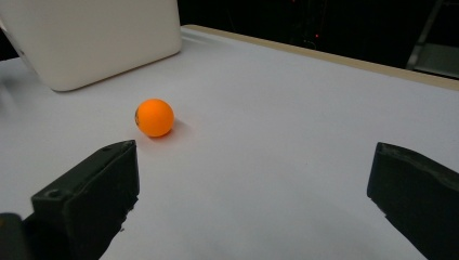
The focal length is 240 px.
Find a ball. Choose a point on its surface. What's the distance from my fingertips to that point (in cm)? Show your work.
Where the fingertips would meet: at (247, 143), depth ≈ 11.2 cm
Ball: at (154, 117), depth ≈ 23.5 cm
Forward = object depth - fingertip depth = 23.5 - 11.2 = 12.3 cm
Right of the fingertips ≈ -8.3 cm
Down from the fingertips ≈ -1.9 cm
Straight-line distance = sqrt(forward^2 + right^2 + down^2) = sqrt(12.3^2 + (-8.3)^2 + (-1.9)^2) = 15.0 cm
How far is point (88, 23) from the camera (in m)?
0.326
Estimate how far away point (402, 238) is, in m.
0.153
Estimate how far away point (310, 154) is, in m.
0.221
